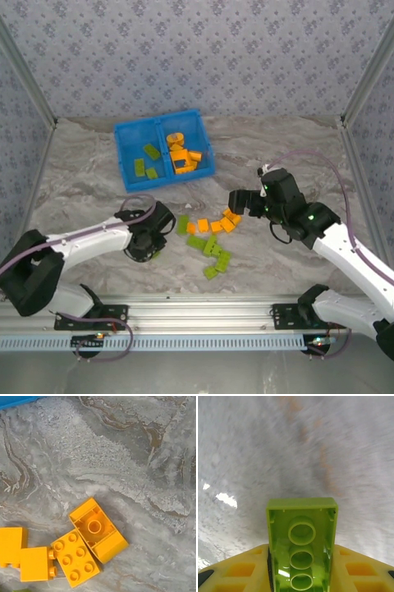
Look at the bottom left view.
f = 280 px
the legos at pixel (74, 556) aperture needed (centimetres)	3.1
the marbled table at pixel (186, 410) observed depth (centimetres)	29.8
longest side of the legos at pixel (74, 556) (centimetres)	4.7
